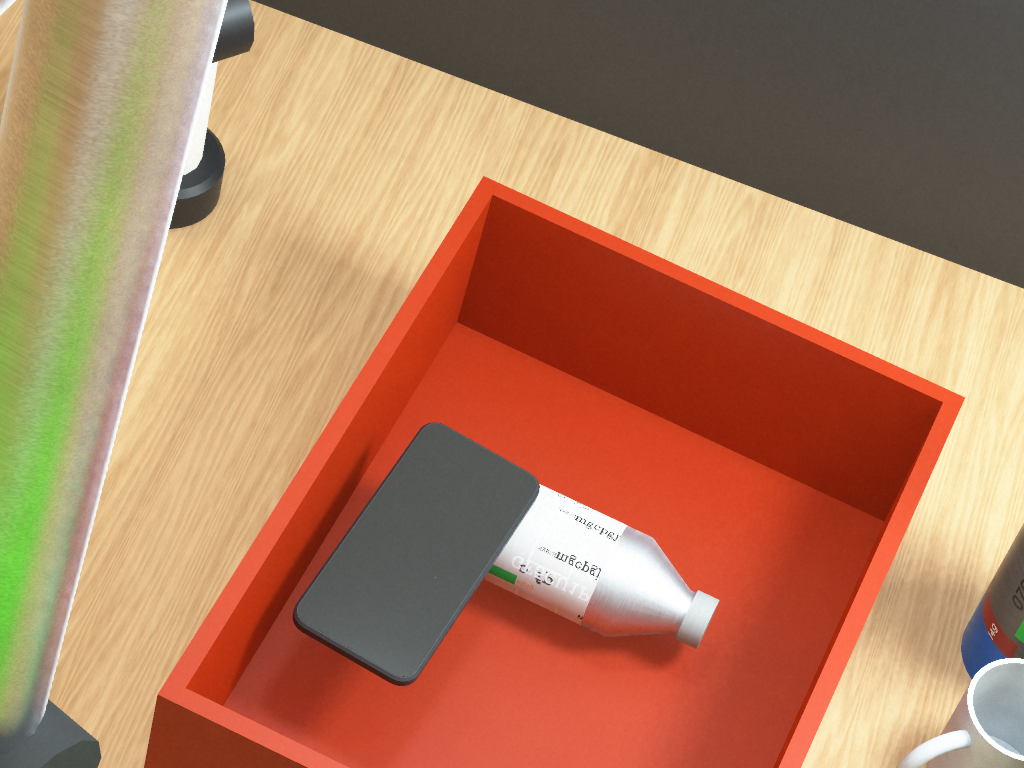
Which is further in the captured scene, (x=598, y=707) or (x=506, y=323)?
(x=506, y=323)

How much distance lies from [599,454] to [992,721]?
274 mm

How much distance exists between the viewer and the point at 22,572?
1.24 meters

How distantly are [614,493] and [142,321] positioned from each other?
0.65 m

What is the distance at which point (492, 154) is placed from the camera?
76.16 inches

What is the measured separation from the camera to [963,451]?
1.86 metres

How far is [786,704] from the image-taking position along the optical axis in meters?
1.72

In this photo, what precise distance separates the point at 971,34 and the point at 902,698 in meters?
0.39

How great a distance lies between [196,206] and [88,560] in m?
0.25

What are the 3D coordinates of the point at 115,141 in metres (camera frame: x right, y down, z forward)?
(-0.138, -0.084, 1.070)

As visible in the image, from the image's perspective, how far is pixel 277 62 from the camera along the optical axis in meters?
1.95

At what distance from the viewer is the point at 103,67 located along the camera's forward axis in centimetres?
104.6

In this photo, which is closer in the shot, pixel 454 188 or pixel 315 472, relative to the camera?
pixel 315 472

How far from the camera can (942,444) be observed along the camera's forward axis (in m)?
1.70

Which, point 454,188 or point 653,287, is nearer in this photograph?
point 653,287

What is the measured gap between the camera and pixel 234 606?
155.0 centimetres

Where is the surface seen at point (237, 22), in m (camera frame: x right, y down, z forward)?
(-0.155, -0.204, 1.741)
